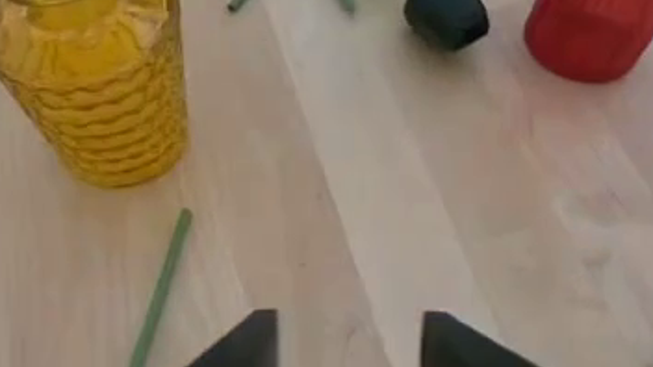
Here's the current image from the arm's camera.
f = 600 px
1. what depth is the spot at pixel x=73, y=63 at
19.9 centimetres
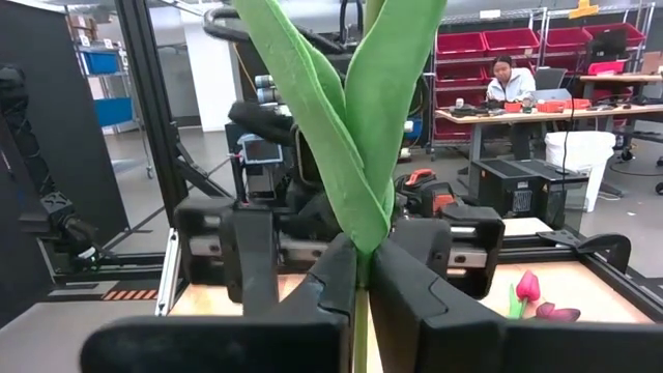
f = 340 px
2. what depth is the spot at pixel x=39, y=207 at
60.2 centimetres
